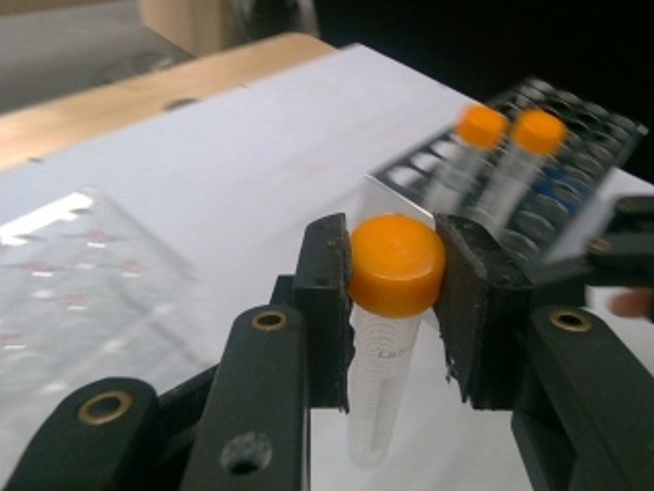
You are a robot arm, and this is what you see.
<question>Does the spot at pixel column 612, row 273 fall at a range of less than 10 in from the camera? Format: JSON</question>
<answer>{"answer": true}</answer>
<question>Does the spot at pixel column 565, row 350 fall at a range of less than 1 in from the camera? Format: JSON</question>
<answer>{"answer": false}</answer>
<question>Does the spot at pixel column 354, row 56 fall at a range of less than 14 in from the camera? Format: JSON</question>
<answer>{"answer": false}</answer>
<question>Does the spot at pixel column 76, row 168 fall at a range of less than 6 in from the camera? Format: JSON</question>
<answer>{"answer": false}</answer>
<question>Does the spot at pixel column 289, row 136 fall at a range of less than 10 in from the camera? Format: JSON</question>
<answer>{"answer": false}</answer>
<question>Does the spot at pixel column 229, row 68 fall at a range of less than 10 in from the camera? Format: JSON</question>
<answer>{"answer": false}</answer>
